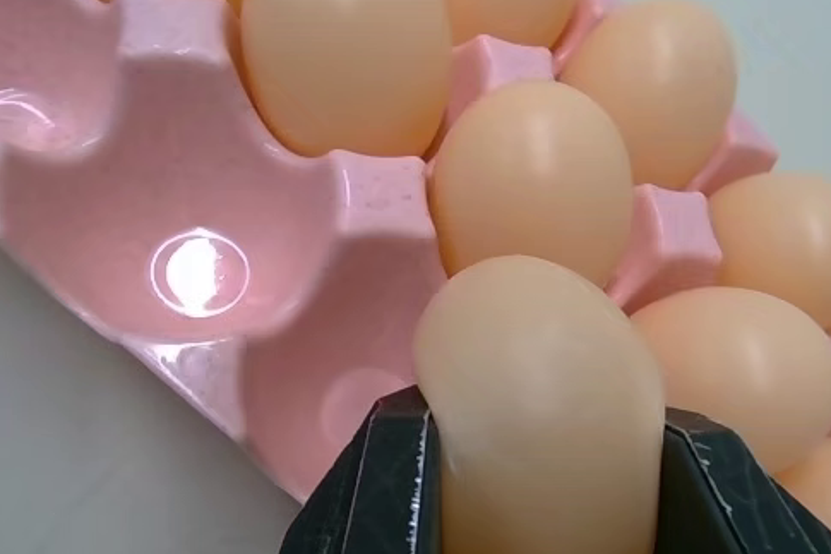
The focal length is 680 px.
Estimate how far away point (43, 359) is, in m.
0.123
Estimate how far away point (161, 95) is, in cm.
11.8
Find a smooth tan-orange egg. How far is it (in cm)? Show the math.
Pixel: (346, 42)
Edges: (245, 60), (449, 60)
Size in the image = 449 - 245 = 204 px
True size ~ 3.6 cm
Distance from the camera = focal length * true size / size in the image = 680 * 3.6 / 204 = 12.0 cm
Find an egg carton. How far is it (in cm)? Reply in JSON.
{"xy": [266, 277], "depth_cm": 12.3}
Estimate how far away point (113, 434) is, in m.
0.124
